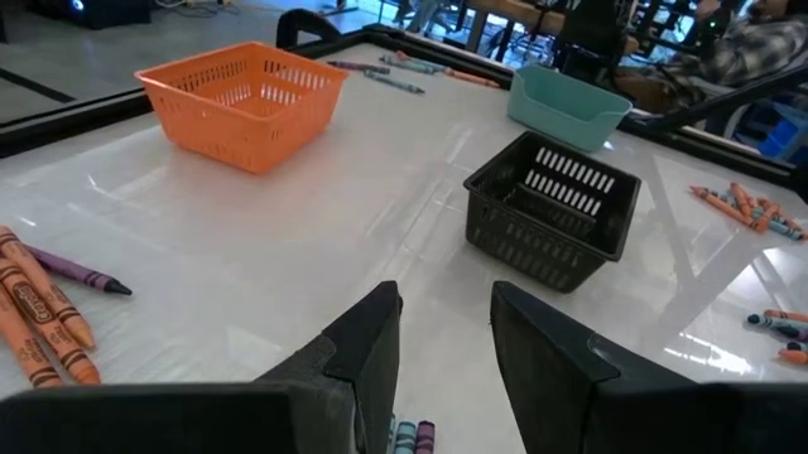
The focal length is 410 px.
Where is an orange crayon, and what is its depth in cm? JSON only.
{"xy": [13, 247], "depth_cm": 20.7}
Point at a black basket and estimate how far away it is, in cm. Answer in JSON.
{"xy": [551, 199], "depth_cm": 39.8}
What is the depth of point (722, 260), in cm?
39.1
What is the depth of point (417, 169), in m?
0.404
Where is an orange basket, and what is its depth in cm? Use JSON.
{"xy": [243, 98], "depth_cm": 41.9}
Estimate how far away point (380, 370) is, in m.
0.075
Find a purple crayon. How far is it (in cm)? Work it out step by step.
Location: (54, 264)
Opposite edges: (33, 255), (131, 293)
Span in the image = sqrt((131 - 33)^2 + (293 - 255)^2) = 105 px
True span ≈ 5.6 cm
Depth = focal length * true span / span in the image = 410 * 5.6 / 105 = 21.9 cm
